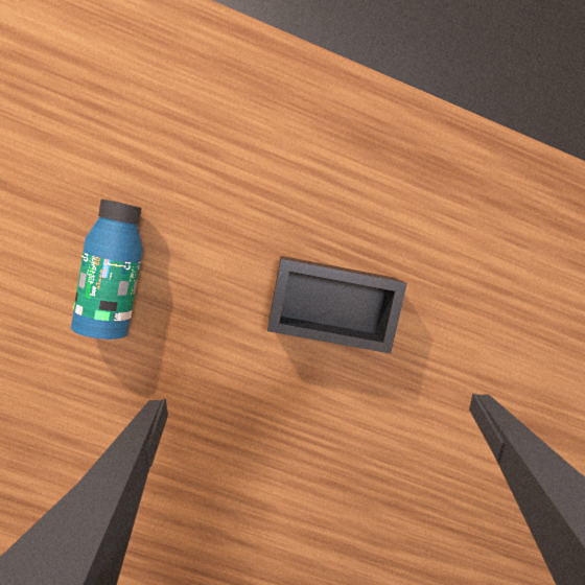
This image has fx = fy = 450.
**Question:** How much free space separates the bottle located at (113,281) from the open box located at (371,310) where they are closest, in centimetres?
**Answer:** 10.8 cm.

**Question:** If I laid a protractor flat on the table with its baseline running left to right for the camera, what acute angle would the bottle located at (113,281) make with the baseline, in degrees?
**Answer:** 77°.

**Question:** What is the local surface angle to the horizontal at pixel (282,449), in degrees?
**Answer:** 0°.

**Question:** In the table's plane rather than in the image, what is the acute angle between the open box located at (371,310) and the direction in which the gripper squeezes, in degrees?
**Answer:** 12°.

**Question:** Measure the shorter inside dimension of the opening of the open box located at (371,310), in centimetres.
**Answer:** 4.2 cm.

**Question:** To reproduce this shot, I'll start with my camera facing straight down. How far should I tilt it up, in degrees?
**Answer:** 9°.

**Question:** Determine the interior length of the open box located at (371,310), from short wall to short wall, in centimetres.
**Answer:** 8.4 cm.

